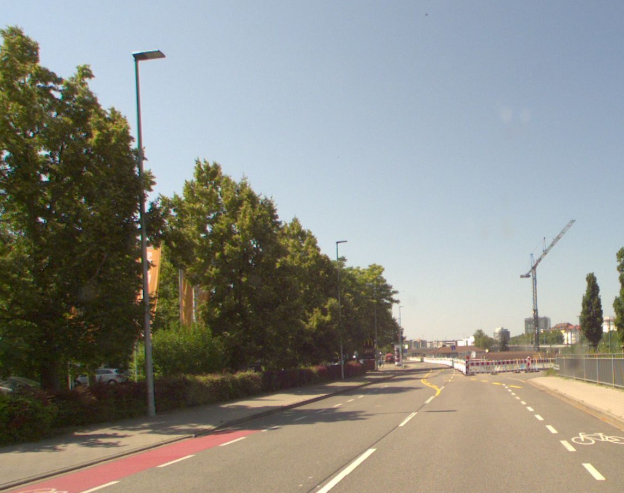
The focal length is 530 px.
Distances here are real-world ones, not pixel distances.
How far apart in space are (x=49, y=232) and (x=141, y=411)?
5094 millimetres

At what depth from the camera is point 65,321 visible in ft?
58.2

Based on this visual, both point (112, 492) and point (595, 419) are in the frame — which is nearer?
point (112, 492)

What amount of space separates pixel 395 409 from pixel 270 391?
1141 centimetres

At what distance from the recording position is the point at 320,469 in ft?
23.6

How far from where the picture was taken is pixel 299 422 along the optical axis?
46.0 feet

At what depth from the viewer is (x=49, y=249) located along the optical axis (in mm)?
16454

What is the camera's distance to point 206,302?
87.7 feet

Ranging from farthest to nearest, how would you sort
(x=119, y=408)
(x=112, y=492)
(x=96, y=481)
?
1. (x=119, y=408)
2. (x=96, y=481)
3. (x=112, y=492)

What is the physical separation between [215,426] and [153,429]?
4.40 ft

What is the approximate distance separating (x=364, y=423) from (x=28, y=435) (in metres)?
6.93

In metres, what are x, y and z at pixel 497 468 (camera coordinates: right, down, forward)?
(2.38, 2.86, 6.35)

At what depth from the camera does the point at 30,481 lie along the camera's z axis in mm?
8779

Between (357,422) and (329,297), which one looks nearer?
(357,422)

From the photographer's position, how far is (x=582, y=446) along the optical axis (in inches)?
296

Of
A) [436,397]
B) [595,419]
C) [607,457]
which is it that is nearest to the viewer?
[607,457]

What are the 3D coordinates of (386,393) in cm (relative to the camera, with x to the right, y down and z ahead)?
(324, 649, 2369)

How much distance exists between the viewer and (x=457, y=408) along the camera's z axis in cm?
1473

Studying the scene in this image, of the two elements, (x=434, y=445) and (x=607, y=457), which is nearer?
(x=607, y=457)

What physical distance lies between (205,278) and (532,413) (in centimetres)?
1667

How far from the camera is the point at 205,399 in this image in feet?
64.8

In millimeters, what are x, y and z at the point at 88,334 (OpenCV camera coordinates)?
(-5859, 2526, 16778)

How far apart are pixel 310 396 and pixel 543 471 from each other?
678 inches
